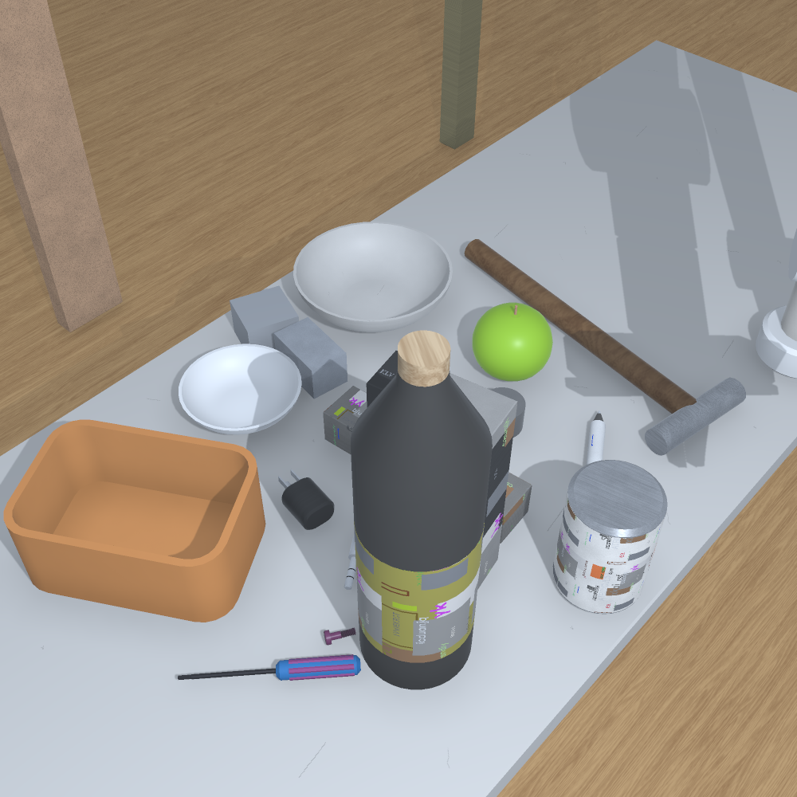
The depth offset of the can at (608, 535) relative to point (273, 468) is -0.18 m.
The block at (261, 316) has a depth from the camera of 1.00 m.
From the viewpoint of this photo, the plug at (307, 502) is 0.85 m away.
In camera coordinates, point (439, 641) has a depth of 0.72 m.
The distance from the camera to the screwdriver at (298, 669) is 0.76 m.
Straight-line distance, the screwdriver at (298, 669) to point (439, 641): 0.12 m.
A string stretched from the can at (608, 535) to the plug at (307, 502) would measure 0.26 m.
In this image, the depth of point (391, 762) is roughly 0.72 m.
